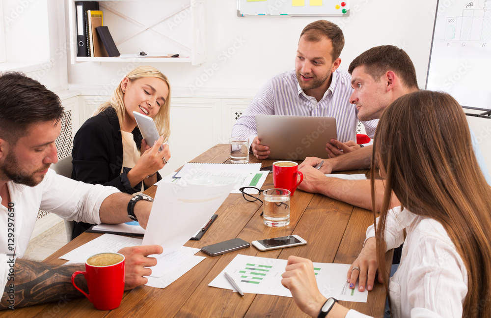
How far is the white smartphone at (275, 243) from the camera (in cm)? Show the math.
Edges: (254, 246), (303, 239)
Real size across the line of sight ≈ 13.4 cm
Size in pixels = √((303 - 254)² + (246 - 239)²) = 49 px
Focal length ≈ 440 px
Distance = focal length × real size / size in pixels = 440 × 13.4 / 49 = 120.3 cm
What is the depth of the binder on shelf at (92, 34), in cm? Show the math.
Edges: (94, 10), (95, 56)
Real size across the line of sight ≈ 33.7 cm
Size in pixels = √((95 - 94)² + (56 - 10)²) = 46 px
Distance = focal length × real size / size in pixels = 440 × 33.7 / 46 = 322.3 cm
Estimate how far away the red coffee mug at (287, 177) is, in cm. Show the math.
Edges: (290, 161), (290, 194)
Real size across the line of sight ≈ 11.9 cm
Size in pixels = 194 - 161 = 33 px
Distance = focal length × real size / size in pixels = 440 × 11.9 / 33 = 158.7 cm
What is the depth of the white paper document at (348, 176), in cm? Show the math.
Edges: (327, 176), (365, 176)
Real size across the line of sight ≈ 15.7 cm
Size in pixels = 365 - 327 = 38 px
Distance = focal length × real size / size in pixels = 440 × 15.7 / 38 = 181.8 cm
